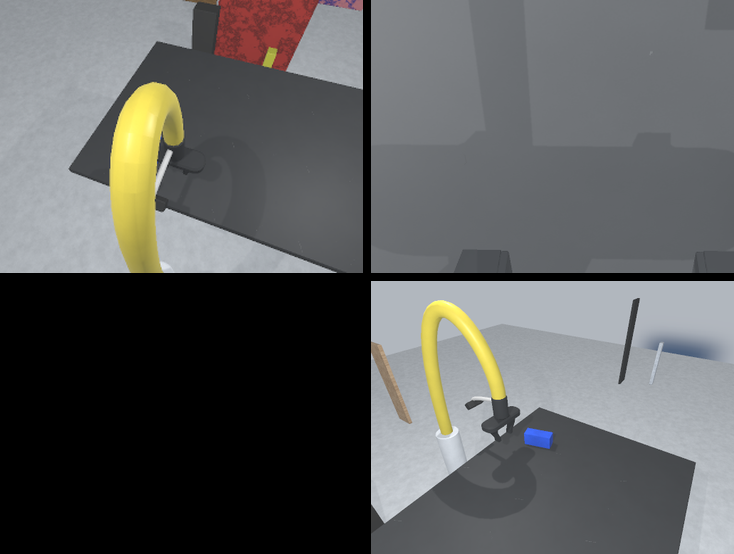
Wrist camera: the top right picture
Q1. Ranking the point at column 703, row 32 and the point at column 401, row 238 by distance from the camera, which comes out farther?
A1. the point at column 401, row 238

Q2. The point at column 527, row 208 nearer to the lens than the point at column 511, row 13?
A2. no

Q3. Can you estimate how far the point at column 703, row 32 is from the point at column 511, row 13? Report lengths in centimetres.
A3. 6 centimetres

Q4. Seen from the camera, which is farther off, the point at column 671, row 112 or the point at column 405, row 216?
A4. the point at column 405, row 216

